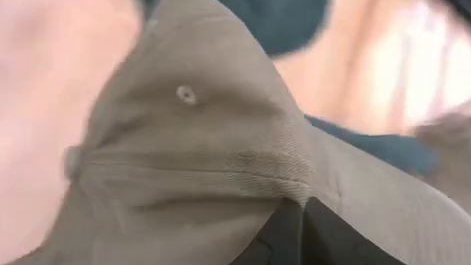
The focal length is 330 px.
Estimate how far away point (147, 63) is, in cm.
14.6
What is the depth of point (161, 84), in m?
0.14
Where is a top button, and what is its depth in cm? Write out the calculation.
Location: (187, 94)
Endpoints: (178, 87), (195, 104)
Apparent span = sqrt((195 - 178)^2 + (104 - 87)^2) = 24 px
Physical span: about 1.1 cm
Distance from the camera = focal length * physical span / apparent span = 330 * 1.1 / 24 = 15.1 cm
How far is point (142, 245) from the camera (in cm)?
13.5
